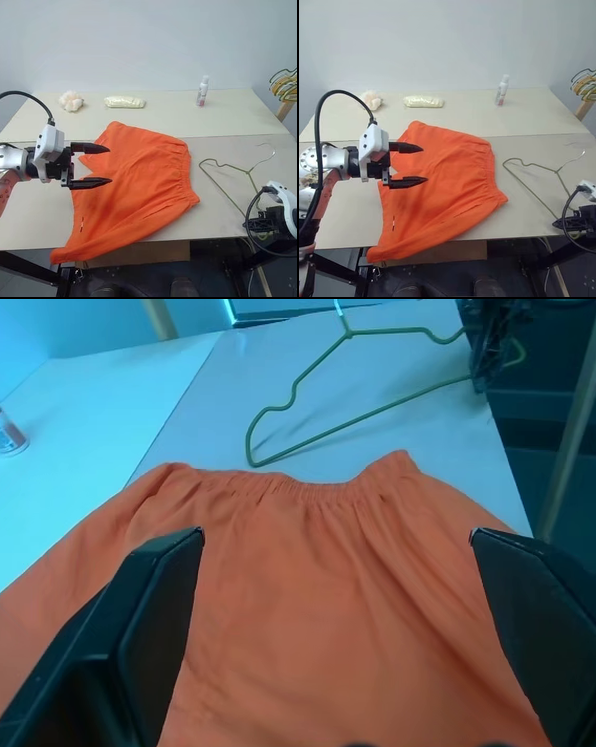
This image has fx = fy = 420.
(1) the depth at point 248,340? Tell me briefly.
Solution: Looking through the camera, point 248,340 is about 26.9 inches away.
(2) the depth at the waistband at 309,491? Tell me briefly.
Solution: Looking through the camera, the waistband at 309,491 is about 13.9 inches away.
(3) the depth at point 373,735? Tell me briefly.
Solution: Looking through the camera, point 373,735 is about 8.2 inches away.
